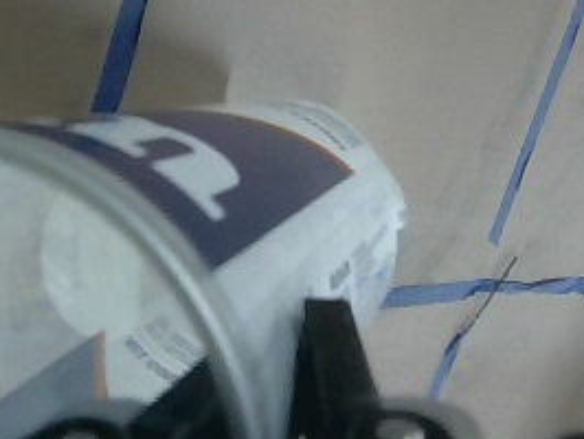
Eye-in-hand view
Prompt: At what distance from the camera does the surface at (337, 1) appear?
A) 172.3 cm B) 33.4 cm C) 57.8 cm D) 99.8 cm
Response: B)

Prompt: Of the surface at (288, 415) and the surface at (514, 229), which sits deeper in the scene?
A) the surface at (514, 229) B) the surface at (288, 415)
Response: A)

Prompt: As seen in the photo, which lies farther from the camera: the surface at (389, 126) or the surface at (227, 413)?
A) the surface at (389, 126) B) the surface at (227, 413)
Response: A)

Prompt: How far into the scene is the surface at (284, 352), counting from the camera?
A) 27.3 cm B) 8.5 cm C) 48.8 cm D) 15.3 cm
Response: D)

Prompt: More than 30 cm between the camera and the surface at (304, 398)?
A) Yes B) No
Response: B)

